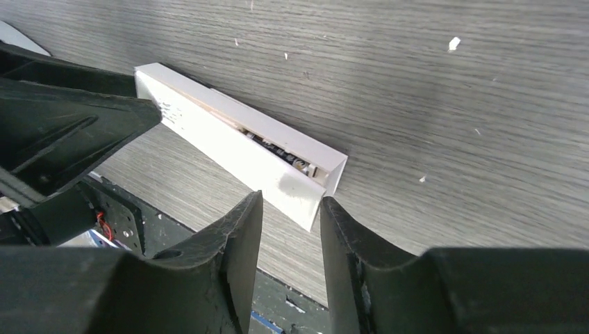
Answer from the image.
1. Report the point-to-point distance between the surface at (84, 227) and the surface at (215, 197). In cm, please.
21.5
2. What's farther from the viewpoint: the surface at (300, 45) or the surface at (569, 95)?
surface at (300, 45)
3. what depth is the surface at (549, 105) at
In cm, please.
11.1
